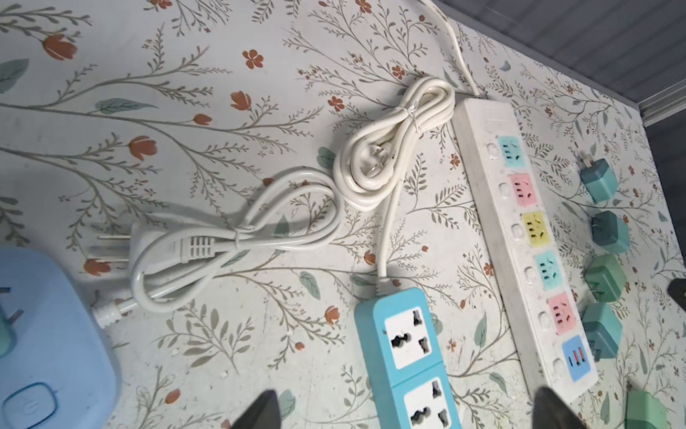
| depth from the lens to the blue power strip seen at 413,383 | 25 cm |
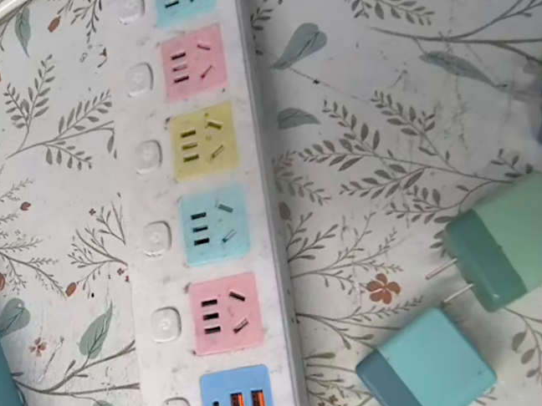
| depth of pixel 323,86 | 32 cm |
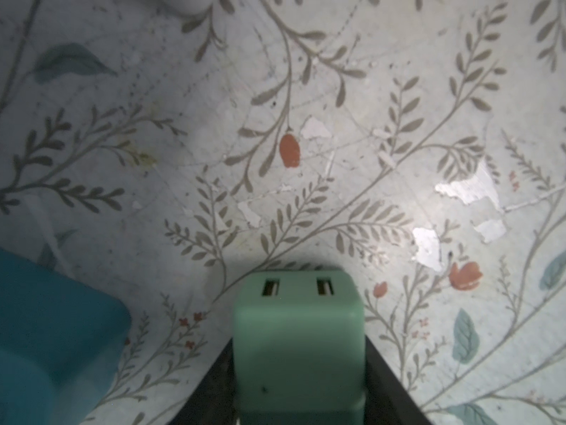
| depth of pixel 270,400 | 7 cm |
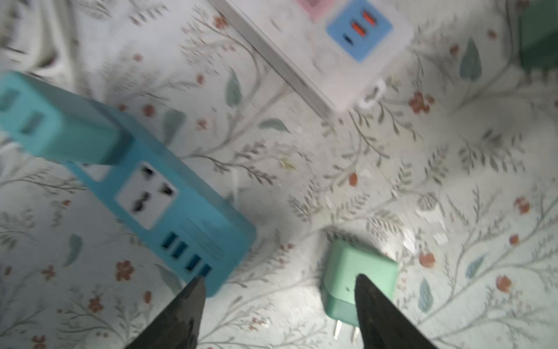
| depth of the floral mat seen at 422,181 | 16 cm |
